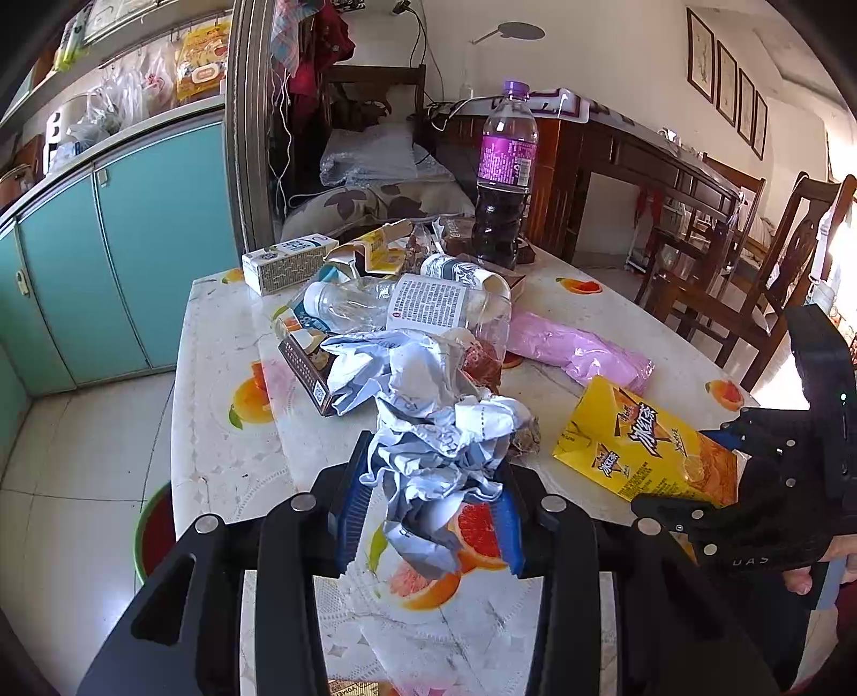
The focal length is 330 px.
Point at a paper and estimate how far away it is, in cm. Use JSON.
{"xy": [438, 445], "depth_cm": 8.7}
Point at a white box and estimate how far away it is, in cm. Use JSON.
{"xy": [284, 264], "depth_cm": 32.8}
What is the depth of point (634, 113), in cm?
116.4
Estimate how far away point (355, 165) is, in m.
0.697
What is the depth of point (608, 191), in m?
1.462
